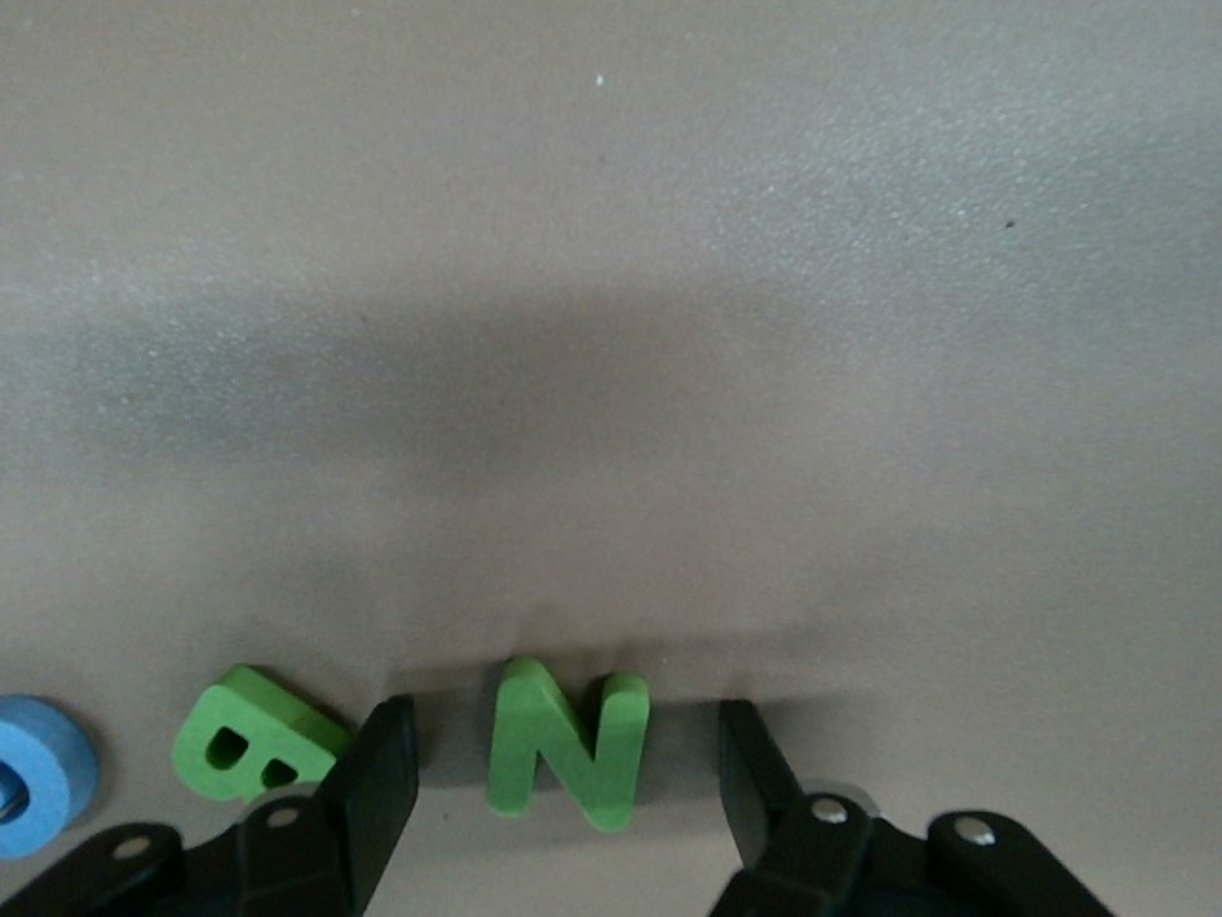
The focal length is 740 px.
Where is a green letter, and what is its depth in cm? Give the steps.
Pixel: (537, 721)
Edge pixels: (493, 733), (640, 756)
Span in pixels = √((640 − 493)² + (756 − 733)²) = 149 px
True span ≈ 2.9 cm
Depth = focal length × true span ÷ span in pixels = 740 × 2.9 ÷ 149 = 14.4 cm
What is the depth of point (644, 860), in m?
0.154
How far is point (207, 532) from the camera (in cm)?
14.3
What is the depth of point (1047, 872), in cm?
9.4
